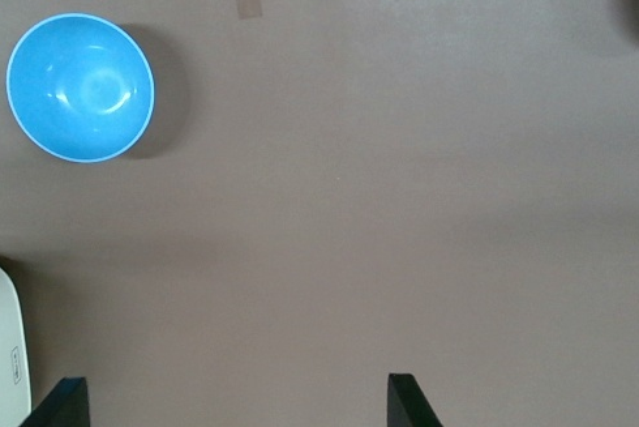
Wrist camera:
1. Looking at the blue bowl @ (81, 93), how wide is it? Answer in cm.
13.2
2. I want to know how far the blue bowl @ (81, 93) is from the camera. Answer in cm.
50.4
